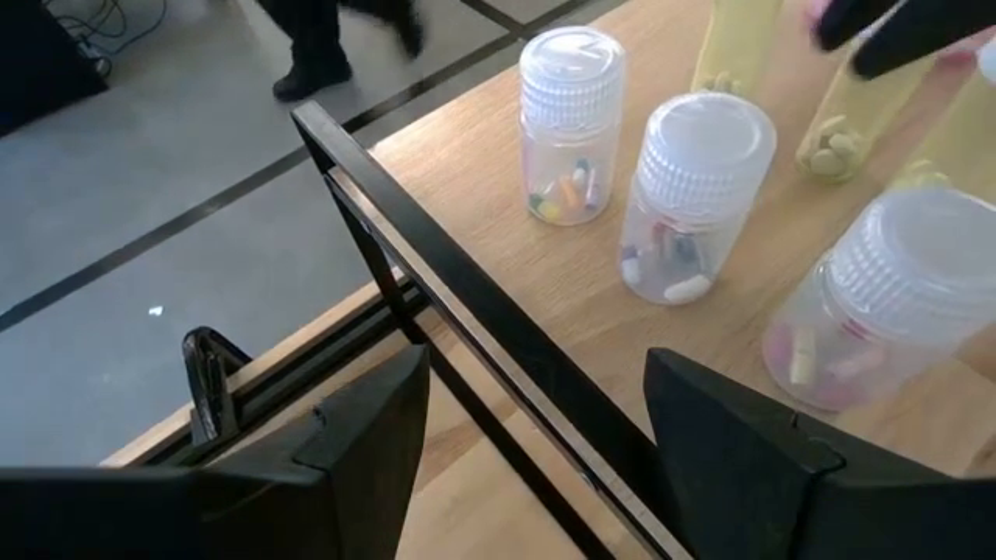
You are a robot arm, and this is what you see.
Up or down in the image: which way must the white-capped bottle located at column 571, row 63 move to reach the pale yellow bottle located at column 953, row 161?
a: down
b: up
a
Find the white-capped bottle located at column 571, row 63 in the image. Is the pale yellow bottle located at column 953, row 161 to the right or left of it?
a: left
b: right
b
